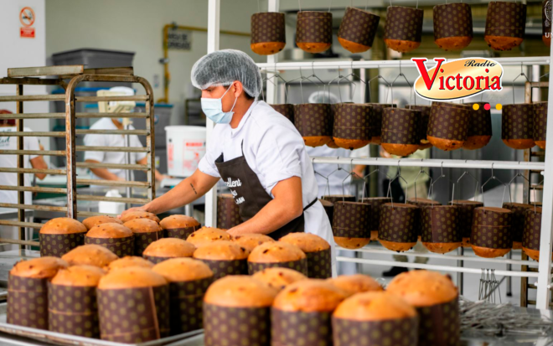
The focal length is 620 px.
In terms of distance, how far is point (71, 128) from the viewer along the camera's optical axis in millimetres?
2276

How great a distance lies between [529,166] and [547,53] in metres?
4.84

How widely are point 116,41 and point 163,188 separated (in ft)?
12.1

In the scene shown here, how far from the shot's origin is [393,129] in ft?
10.1

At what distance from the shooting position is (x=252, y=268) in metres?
1.43

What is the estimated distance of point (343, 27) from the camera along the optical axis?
3.26 m

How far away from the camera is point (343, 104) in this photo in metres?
3.16

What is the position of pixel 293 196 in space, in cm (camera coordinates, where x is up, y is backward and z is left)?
(-8, -218, -6)

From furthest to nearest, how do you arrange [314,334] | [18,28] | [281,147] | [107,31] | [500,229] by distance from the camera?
[107,31] > [18,28] > [500,229] > [281,147] > [314,334]

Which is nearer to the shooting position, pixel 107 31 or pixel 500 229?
pixel 500 229

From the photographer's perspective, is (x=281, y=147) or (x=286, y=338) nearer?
(x=286, y=338)

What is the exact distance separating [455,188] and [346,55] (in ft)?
7.36

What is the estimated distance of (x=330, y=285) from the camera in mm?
1127

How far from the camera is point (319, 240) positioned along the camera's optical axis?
160cm

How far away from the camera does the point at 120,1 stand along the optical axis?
8.19 meters

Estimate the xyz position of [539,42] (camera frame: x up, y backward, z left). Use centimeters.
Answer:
(152, -729, -305)

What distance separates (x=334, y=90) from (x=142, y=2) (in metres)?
2.92

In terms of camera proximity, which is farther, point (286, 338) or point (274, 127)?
point (274, 127)

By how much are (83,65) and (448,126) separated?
1.68 metres

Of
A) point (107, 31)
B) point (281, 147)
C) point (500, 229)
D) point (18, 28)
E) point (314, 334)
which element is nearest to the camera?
point (314, 334)

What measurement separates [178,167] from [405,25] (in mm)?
2590

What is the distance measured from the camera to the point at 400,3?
7.58m

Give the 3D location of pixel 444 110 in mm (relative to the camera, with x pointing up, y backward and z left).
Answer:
(298, -2973, -798)
